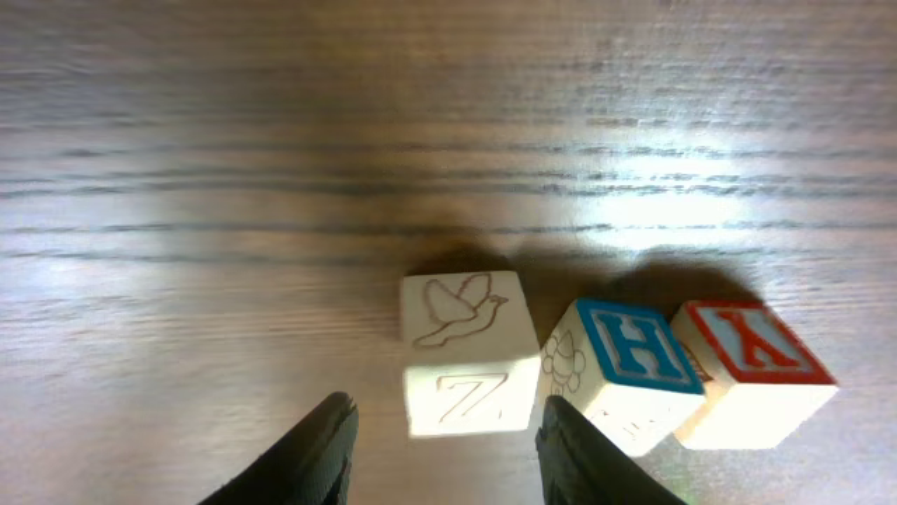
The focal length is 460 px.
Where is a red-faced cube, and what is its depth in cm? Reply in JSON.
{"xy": [771, 385], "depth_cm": 10.9}
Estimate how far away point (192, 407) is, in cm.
14.4
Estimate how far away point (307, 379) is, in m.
0.140
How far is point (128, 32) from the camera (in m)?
0.077
